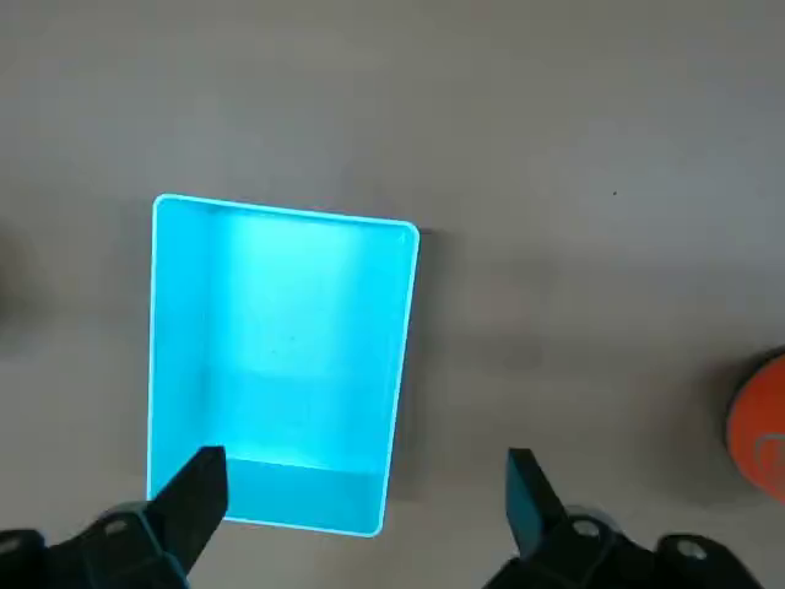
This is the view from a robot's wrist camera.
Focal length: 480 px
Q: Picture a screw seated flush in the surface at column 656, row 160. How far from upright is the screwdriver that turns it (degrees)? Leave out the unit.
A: 0
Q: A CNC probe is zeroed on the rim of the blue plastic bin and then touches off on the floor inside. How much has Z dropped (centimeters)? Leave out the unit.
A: 10.2
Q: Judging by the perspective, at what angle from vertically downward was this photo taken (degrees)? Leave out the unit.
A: 10
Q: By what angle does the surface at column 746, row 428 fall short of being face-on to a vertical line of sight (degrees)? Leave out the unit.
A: 86
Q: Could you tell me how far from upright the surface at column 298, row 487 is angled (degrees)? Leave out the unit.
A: 7
